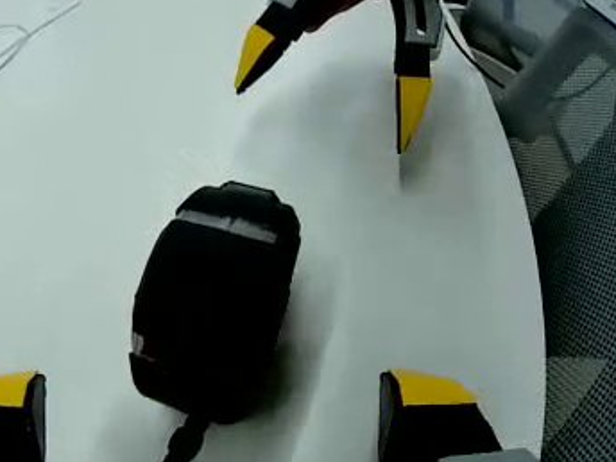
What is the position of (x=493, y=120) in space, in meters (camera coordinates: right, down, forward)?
(0.197, -0.106, 0.346)

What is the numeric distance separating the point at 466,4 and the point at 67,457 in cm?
169.3

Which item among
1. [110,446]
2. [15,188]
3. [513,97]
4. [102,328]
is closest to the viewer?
[110,446]

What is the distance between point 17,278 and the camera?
17.0 cm

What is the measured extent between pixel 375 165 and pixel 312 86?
107mm

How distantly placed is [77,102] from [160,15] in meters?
0.21

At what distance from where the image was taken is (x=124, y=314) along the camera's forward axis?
0.575ft

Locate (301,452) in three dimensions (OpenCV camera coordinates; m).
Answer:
(0.002, 0.101, 0.153)

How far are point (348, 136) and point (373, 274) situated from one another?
0.396ft

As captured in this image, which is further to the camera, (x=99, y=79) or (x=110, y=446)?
(x=99, y=79)

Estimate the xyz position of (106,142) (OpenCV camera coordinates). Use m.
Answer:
(-0.147, -0.065, 0.246)

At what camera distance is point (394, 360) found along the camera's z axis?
0.620 ft

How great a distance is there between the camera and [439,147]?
30.1 cm

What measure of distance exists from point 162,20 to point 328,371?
0.43 meters

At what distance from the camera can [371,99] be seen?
329mm

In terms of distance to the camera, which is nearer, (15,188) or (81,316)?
(81,316)

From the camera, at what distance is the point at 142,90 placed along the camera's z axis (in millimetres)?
290

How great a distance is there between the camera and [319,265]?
21.5 centimetres

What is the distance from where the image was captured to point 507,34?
118.9cm

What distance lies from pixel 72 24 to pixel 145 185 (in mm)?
348

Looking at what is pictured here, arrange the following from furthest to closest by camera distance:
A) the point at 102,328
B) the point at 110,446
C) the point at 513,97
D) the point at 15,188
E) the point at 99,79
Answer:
the point at 513,97
the point at 99,79
the point at 15,188
the point at 102,328
the point at 110,446

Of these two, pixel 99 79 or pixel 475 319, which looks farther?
pixel 99 79

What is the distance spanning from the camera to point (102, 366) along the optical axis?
157mm
